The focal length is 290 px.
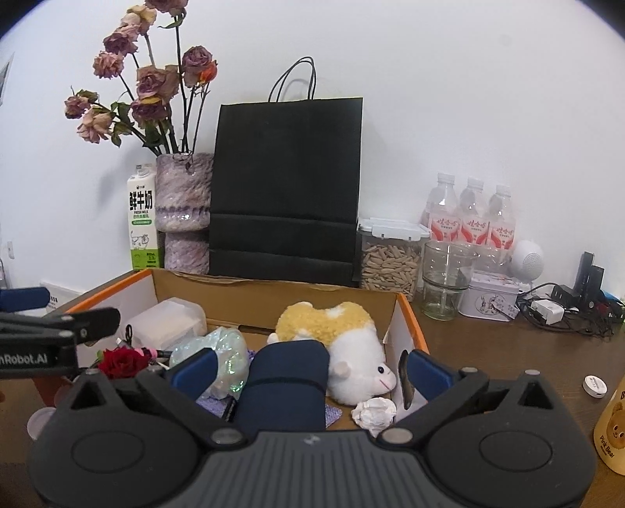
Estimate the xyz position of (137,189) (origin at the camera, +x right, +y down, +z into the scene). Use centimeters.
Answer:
(-37.2, -19.6, 51.1)

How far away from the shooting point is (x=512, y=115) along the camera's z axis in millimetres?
418

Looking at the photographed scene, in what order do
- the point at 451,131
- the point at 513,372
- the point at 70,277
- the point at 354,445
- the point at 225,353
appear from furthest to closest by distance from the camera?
the point at 70,277 → the point at 451,131 → the point at 513,372 → the point at 225,353 → the point at 354,445

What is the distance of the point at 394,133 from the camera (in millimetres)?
489

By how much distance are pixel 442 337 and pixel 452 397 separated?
1.102 ft

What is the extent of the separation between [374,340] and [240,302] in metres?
0.17

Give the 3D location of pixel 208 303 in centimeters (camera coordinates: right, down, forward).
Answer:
(-13.7, 2.7, 36.1)

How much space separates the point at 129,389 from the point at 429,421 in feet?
0.28

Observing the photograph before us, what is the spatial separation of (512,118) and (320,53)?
1.368ft

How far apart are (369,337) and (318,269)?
22.4 cm

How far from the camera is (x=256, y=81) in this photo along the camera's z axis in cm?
49.4

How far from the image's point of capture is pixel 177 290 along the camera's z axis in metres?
0.36

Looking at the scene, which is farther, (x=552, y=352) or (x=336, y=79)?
(x=336, y=79)

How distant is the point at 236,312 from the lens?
14.16 inches

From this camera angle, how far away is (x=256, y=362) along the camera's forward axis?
0.793 feet

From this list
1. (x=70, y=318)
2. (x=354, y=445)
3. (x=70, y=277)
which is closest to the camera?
(x=354, y=445)

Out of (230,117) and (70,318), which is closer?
(70,318)

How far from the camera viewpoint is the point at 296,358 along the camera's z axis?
0.802ft

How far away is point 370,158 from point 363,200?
8.6 cm

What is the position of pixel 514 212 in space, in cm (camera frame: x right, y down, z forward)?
(41.6, -14.4, 48.4)

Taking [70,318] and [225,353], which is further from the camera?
[225,353]

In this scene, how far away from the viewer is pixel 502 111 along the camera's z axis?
1.383ft

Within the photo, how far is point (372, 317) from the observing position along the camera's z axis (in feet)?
1.09
